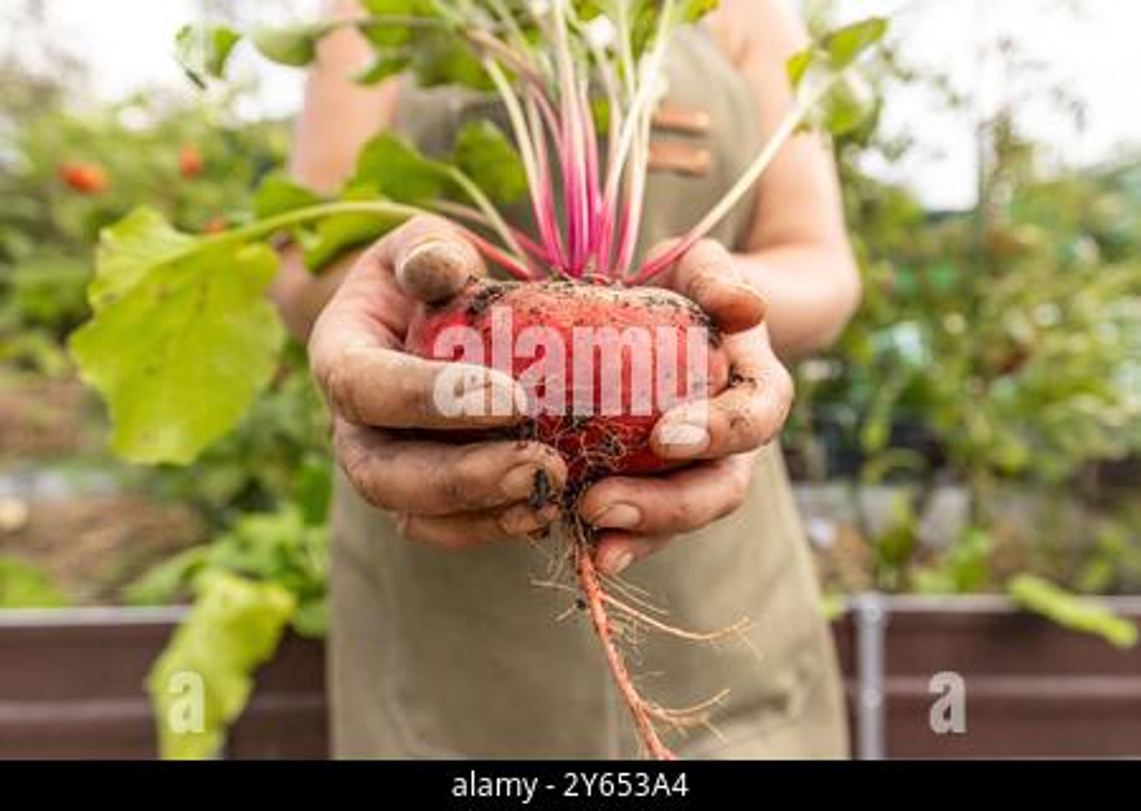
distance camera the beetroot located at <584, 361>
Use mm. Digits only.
577
